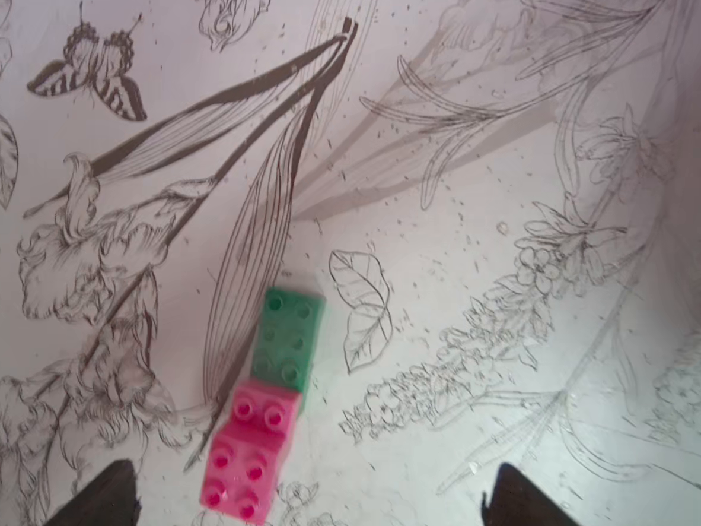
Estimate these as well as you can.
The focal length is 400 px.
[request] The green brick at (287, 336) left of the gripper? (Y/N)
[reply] Y
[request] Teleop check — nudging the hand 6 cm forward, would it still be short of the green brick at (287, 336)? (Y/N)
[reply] Y
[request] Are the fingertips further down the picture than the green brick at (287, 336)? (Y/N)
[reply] Y
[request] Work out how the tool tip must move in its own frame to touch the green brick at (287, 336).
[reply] 1.5 cm to the left, 4.5 cm down, 11.4 cm forward
